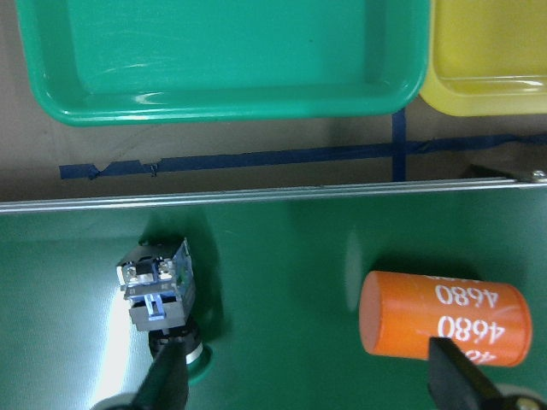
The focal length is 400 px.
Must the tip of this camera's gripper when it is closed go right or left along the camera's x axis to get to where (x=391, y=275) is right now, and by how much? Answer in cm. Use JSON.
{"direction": "right", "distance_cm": 5.5}

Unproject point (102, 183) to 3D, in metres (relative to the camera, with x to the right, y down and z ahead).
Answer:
(-0.128, -0.016, 0.293)

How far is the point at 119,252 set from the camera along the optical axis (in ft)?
0.769

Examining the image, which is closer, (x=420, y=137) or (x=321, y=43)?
(x=321, y=43)

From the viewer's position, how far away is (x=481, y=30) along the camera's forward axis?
27.0 centimetres

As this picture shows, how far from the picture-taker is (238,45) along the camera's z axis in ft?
0.877

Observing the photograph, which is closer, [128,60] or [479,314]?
[479,314]

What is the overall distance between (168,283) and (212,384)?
0.086m

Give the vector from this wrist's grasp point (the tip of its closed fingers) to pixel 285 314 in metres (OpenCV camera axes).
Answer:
(-0.006, 0.010, 0.086)

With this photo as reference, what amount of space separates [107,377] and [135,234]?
10.0cm

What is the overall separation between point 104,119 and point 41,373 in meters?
0.168

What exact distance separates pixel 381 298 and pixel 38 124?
0.259 meters

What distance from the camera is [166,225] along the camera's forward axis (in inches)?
9.09

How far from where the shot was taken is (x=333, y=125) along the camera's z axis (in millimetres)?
286

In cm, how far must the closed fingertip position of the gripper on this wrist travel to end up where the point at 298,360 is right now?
10.2

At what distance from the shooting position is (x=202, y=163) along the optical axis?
291 mm

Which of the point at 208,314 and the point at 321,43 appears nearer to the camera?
the point at 208,314

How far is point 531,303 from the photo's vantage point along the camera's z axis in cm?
24.7

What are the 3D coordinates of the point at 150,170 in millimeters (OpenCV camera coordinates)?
(-91, -25, 291)

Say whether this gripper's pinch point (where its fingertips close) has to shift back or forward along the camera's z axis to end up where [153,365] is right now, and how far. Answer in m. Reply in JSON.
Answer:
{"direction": "back", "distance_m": 0.032}

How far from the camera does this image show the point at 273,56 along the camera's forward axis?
269 millimetres

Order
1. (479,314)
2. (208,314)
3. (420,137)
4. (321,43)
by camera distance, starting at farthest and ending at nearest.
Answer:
(420,137) → (321,43) → (208,314) → (479,314)

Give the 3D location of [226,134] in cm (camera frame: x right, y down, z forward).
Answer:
(-3.5, -5.1, 28.6)

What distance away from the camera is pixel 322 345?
25.1 cm

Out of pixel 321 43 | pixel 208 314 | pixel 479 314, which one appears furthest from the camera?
pixel 321 43

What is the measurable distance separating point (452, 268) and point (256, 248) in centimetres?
11.9

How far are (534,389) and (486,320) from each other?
0.095 metres
